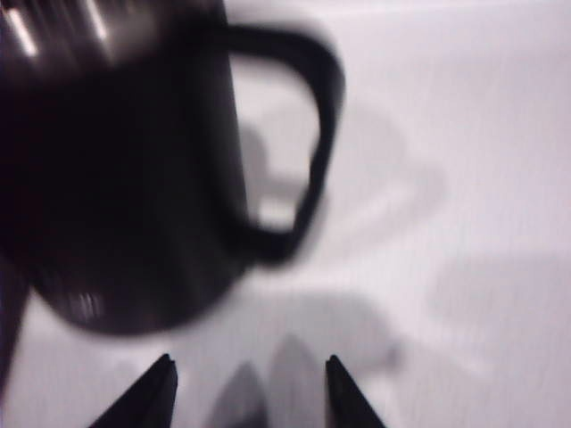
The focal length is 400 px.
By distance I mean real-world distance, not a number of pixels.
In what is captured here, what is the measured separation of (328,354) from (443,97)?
18.3 centimetres

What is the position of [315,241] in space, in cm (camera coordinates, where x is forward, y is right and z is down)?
(18.1, 1.1, 1.3)

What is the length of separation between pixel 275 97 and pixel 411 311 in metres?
0.158

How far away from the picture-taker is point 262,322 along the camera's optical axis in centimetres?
15.6

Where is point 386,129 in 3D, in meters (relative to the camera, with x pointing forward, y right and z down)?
(0.234, 0.055, -0.048)

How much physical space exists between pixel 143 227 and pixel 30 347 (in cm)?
8.2

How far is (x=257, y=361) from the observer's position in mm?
146

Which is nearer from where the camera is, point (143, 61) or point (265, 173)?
point (143, 61)

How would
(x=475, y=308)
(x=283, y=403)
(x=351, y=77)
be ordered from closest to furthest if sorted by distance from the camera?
(x=283, y=403), (x=475, y=308), (x=351, y=77)

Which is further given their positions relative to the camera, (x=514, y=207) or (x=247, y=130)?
(x=247, y=130)

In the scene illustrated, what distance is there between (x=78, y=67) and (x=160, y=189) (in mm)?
35

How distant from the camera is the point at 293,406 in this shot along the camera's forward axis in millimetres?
136

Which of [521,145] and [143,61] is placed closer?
[143,61]

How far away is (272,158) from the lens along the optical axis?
0.218 metres

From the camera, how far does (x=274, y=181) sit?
20.7 cm

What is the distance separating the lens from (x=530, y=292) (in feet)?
0.539

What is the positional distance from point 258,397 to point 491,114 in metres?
0.207

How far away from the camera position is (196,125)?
0.103m

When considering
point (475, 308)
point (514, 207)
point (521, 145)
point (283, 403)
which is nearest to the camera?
point (283, 403)

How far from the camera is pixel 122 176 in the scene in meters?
0.097

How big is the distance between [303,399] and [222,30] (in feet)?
0.379

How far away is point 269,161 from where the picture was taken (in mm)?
217

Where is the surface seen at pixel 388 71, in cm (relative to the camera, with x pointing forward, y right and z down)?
(27.5, 6.6, -9.5)
